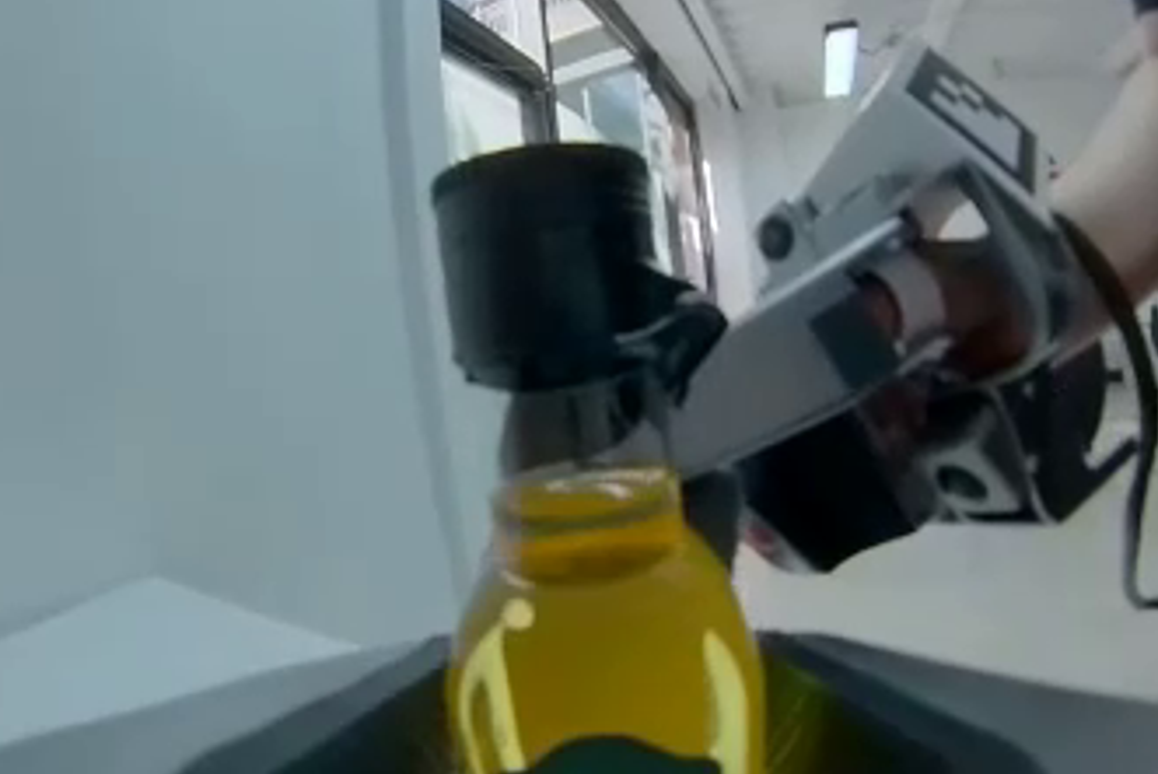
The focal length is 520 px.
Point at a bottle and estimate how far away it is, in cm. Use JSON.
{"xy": [606, 684], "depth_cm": 8.0}
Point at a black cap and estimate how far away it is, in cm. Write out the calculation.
Location: (544, 229)
Opposite edges: (542, 145), (576, 384)
Size in pixels = sqrt((576 - 542)^2 + (384 - 145)^2) = 241 px
Real size ≈ 3.8 cm
Depth = focal length * real size / size in pixels = 520 * 3.8 / 241 = 8.2 cm
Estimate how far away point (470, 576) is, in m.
0.80
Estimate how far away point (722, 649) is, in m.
0.09
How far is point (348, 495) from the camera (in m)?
0.65
